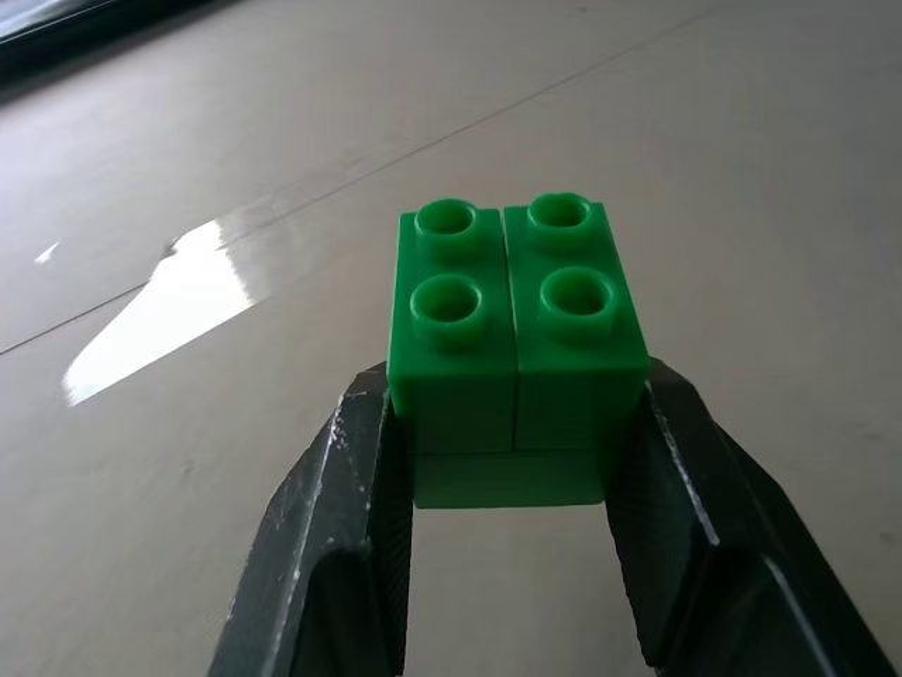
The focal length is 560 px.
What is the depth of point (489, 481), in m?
0.09
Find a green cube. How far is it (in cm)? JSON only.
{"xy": [453, 353], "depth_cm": 7.1}
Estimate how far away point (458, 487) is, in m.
0.09
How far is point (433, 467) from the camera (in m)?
0.08
